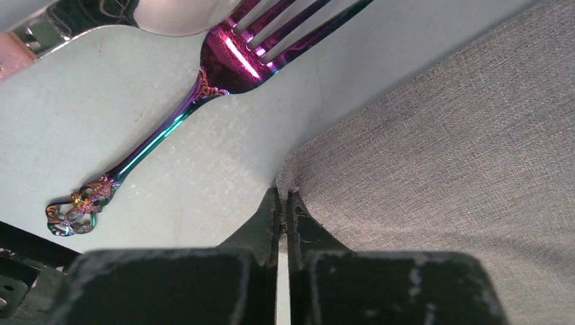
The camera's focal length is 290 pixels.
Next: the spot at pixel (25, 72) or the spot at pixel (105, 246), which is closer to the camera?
The spot at pixel (25, 72).

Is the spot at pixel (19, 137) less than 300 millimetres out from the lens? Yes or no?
Yes.

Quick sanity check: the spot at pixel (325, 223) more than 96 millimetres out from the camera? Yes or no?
Yes.

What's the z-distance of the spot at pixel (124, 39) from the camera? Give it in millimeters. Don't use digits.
One hundred ten millimetres.

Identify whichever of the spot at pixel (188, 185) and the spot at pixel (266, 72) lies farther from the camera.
The spot at pixel (188, 185).

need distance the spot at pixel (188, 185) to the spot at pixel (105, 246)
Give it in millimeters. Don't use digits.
Eighty-three millimetres.

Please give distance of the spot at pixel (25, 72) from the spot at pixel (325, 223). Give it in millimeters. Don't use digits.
One hundred fifty-four millimetres.

